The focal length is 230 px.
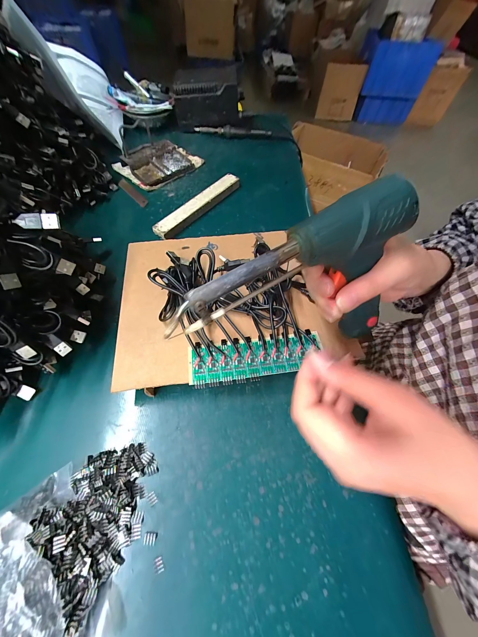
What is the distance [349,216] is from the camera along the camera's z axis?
0.154 meters

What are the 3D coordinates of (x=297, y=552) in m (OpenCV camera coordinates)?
(0.048, 0.192, 0.193)

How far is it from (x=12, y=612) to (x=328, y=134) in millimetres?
1694

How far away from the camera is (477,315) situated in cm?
20.2

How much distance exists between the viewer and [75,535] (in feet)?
0.600

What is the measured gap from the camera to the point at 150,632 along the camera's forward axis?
0.562ft

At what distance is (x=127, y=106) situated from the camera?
52.6 centimetres

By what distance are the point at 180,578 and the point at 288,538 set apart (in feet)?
0.299

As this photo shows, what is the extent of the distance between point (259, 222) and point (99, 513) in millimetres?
430

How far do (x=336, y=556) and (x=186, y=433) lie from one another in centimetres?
16.1

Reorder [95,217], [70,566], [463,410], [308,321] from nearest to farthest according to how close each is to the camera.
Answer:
[70,566] < [463,410] < [308,321] < [95,217]

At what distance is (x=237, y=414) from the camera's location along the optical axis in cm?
24.7

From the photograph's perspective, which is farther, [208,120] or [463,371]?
[208,120]

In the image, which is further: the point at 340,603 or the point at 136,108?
the point at 136,108

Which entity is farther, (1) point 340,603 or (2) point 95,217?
(2) point 95,217

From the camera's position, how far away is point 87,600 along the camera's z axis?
0.170 metres

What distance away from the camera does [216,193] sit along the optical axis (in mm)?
427

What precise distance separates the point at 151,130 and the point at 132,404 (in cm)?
61.9

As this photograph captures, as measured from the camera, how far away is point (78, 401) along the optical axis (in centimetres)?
25.5

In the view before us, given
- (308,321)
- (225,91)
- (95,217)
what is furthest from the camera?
(225,91)

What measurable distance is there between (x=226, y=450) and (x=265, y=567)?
0.089m

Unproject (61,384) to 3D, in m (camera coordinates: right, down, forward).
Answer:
(-0.197, 0.073, 0.260)

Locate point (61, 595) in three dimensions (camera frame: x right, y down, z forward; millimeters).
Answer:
(-125, 194, 165)
